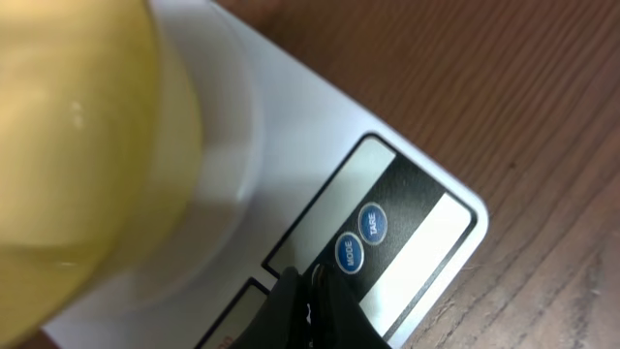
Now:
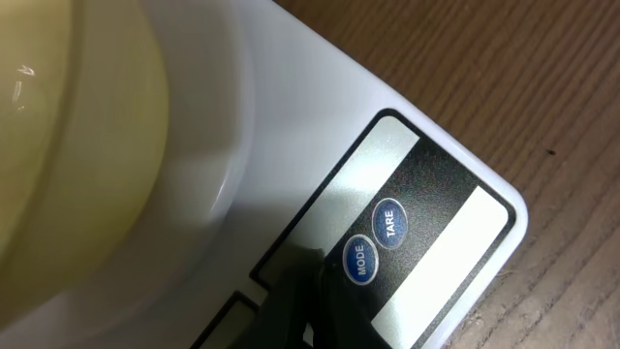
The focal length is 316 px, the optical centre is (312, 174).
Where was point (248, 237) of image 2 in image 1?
[260, 235]
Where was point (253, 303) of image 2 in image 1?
[264, 288]
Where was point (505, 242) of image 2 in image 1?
[467, 240]
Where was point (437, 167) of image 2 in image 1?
[411, 178]
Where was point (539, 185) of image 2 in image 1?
[503, 193]
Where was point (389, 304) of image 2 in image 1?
[373, 290]
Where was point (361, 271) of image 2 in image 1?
[350, 263]
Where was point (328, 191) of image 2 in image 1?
[323, 197]
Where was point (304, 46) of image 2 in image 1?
[304, 83]
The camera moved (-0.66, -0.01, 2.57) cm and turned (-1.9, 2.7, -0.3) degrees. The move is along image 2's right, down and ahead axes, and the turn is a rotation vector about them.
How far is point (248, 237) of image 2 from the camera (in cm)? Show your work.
Same point in image 1: (260, 235)
Lens distortion: small
Without the rotation = (260, 235) rotated by (1.9, -2.7, 0.3) degrees = (245, 224)
Parallax in y = 224 - 237 = -13 px
Pixels from centre = 224 - 174 = 50 px
Depth = (focal length * move down - pixels from centre * move ahead) / parallax = (316 * (-0.01) - 50 * 2.57) / (-13) = (-3.16 - 128.5) / (-13) = -131.66 / (-13) = 10.1 cm
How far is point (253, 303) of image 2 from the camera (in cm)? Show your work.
Same point in image 1: (264, 288)
Lens distortion: small
Without the rotation = (264, 288) rotated by (1.9, -2.7, 0.3) degrees = (249, 277)
Parallax in y = 277 - 303 = -26 px
Pixels from centre = 277 - 174 = 103 px
Depth = (focal length * move down - pixels from centre * move ahead) / parallax = (316 * (-0.01) - 103 * 2.57) / (-26) = (-3.16 - 264.71) / (-26) = -267.87 / (-26) = 10.3 cm
